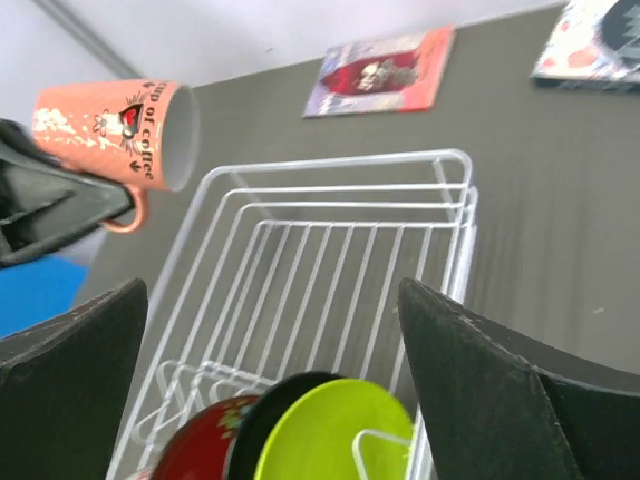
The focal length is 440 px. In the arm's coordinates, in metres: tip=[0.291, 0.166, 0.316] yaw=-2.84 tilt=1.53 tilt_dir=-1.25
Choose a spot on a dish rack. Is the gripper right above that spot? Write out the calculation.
Dish rack: pixel (291, 254)
Where the gripper would land: (461, 442)
Gap right in the picture ≈ -0.150 m
Gap up in the picture ≈ 0.232 m
Picture right, in the arm's axes = (cos(yaw), sin(yaw)) = (cos(-2.84), sin(-2.84)) = (-0.955, -0.297)
Picture up, in the arm's axes = (-sin(yaw), cos(yaw)) = (0.297, -0.955)
Move = gap right * picture right + gap up * picture up = -0.150 * (-0.955, -0.297) + 0.232 * (0.297, -0.955) = (0.212, -0.177) m
New position = tip + move = (0.291, 0.166) + (0.212, -0.177) = (0.503, -0.011) m
Length of the move = sqrt(0.212^2 + (-0.177)^2) = 0.276 m
Lined up (within 0.02 m)? 0.276 >= 0.02, so no
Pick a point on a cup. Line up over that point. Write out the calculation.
Cup: pixel (123, 131)
Where the gripper would land: (461, 442)
Gap right in the picture ≈ -0.091 m
Gap up in the picture ≈ 0.119 m
Picture right, in the arm's axes = (cos(yaw), sin(yaw)) = (cos(-2.84), sin(-2.84)) = (-0.955, -0.297)
Picture up, in the arm's axes = (-sin(yaw), cos(yaw)) = (0.297, -0.955)
Move = gap right * picture right + gap up * picture up = -0.091 * (-0.955, -0.297) + 0.119 * (0.297, -0.955) = (0.122, -0.087) m
New position = tip + move = (0.291, 0.166) + (0.122, -0.087) = (0.413, 0.079) m
Length of the move = sqrt(0.122^2 + (-0.087)^2) = 0.150 m
Lined up before the move (within 0.02 m)? 0.150 >= 0.02, so no
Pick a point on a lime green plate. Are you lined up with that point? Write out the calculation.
Lime green plate: pixel (307, 457)
Where the gripper would land: (461, 442)
Gap right in the picture ≈ -0.089 m
Gap up in the picture ≈ -0.017 m
Picture right, in the arm's axes = (cos(yaw), sin(yaw)) = (cos(-2.84), sin(-2.84)) = (-0.955, -0.297)
Picture up, in the arm's axes = (-sin(yaw), cos(yaw)) = (0.297, -0.955)
Move = gap right * picture right + gap up * picture up = -0.089 * (-0.955, -0.297) + (-0.017) * (0.297, -0.955) = (0.080, 0.043) m
New position = tip + move = (0.291, 0.166) + (0.080, 0.043) = (0.371, 0.209) m
Length of the move = sqrt(0.080^2 + 0.043^2) = 0.091 m
Lined up (within 0.02 m)? 0.091 >= 0.02, so no
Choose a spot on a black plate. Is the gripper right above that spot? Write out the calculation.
Black plate: pixel (267, 412)
Where the gripper would land: (461, 442)
Gap right in the picture ≈ -0.113 m
Gap up in the picture ≈ 0.013 m
Picture right, in the arm's axes = (cos(yaw), sin(yaw)) = (cos(-2.84), sin(-2.84)) = (-0.955, -0.297)
Picture up, in the arm's axes = (-sin(yaw), cos(yaw)) = (0.297, -0.955)
Move = gap right * picture right + gap up * picture up = -0.113 * (-0.955, -0.297) + 0.013 * (0.297, -0.955) = (0.112, 0.021) m
New position = tip + move = (0.291, 0.166) + (0.112, 0.021) = (0.403, 0.187) m
Length of the move = sqrt(0.112^2 + 0.021^2) = 0.114 m
Lined up (within 0.02 m)? 0.114 >= 0.02, so no
